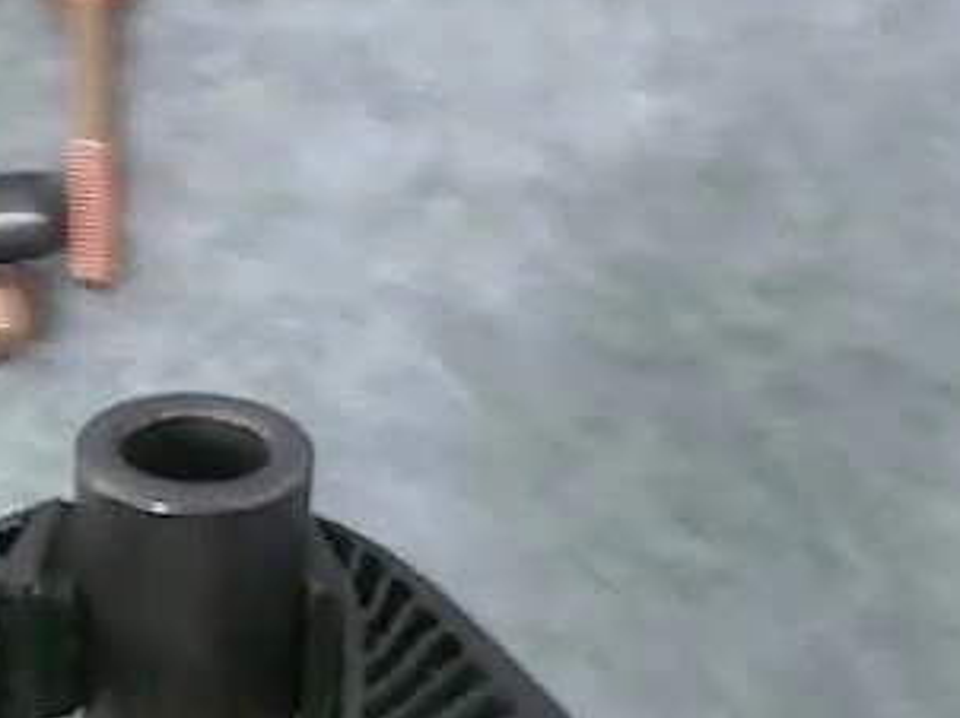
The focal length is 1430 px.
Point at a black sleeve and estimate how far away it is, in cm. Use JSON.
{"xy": [182, 713], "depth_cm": 12.3}
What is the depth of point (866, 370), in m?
0.269
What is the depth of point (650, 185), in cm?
28.7
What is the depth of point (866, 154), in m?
0.283
